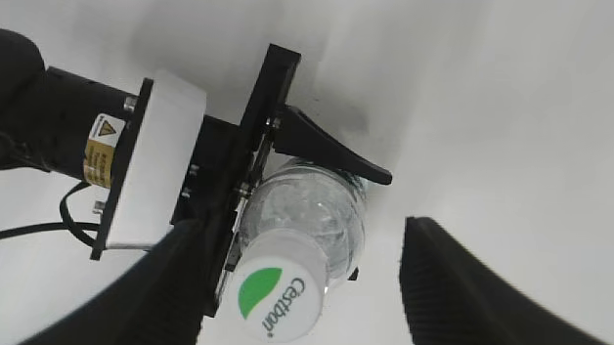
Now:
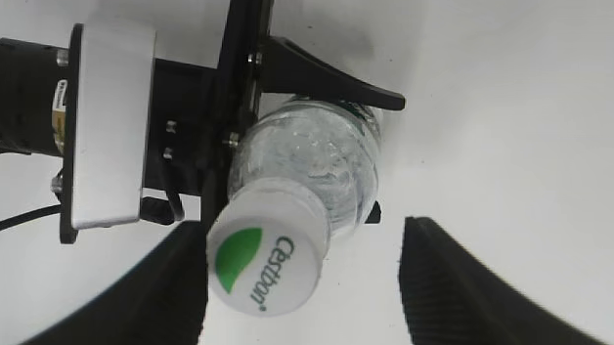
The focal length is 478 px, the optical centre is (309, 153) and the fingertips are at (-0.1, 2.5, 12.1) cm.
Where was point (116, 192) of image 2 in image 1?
[148, 221]
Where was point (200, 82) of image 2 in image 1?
[225, 136]
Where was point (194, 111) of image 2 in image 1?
[214, 160]
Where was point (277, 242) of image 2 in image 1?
[292, 282]
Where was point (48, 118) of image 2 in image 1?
[83, 145]
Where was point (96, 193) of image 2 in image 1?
[132, 219]
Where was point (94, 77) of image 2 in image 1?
[154, 124]
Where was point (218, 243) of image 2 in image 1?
[244, 276]
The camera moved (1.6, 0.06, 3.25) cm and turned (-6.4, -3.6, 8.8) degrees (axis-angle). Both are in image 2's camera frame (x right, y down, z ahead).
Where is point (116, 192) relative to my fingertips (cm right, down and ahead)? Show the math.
Match in image 1: (148, 221)
Lens distortion: small
Corrected for the turn = (148, 221) rotated by (6.4, 3.6, -8.8) degrees = (190, 187)
Disparity in x = 190 - 116 = 74 px
Pixels from centre = 190 - 309 = -119 px
Depth = (focal length · move right - pixels from centre · move ahead) / disparity = (478 · 1.6 - (-119) · 3.25) / 74 = (764.8 - (-386.75)) / 74 = 1151.55 / 74 = 15.6 cm
Right of the camera = (x - centre x) · depth / focal length = (116 - 309) · 15.6 / 478 = -6.3 cm
Down from the camera = (y - centre y) · depth / focal length = (192 - 153) · 15.6 / 478 = 1.3 cm
From the fingertips = (right, down, depth) - fingertips = (-6.3, 1.3, 15.6) - (-0.1, 2.5, 12.1) = (-6.2, -1.2, 3.5) cm
If I closed now, would that point be between the fingertips? no
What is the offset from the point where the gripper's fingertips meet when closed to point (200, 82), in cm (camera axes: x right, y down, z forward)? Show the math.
Match in image 1: (225, 136)
Lens distortion: small
Corrected for the turn = (225, 136) rotated by (6.4, 3.6, -8.8) degrees = (249, 94)
Disparity in x = 249 - 200 = 49 px
Pixels from centre = 249 - 309 = -60 px
Depth = (focal length · move right - pixels from centre · move ahead) / disparity = (478 · 1.6 - (-60) · 3.25) / 49 = (764.8 - (-195)) / 49 = 959.8 / 49 = 19.6 cm
Right of the camera = (x - centre x) · depth / focal length = (200 - 309) · 19.6 / 478 = -4.5 cm
Down from the camera = (y - centre y) · depth / focal length = (82 - 153) · 19.6 / 478 = -2.9 cm
From the fingertips = (right, down, depth) - fingertips = (-4.5, -2.9, 19.6) - (-0.1, 2.5, 12.1) = (-4.4, -5.4, 7.5) cm
If I closed now, would that point be between the fingertips? no
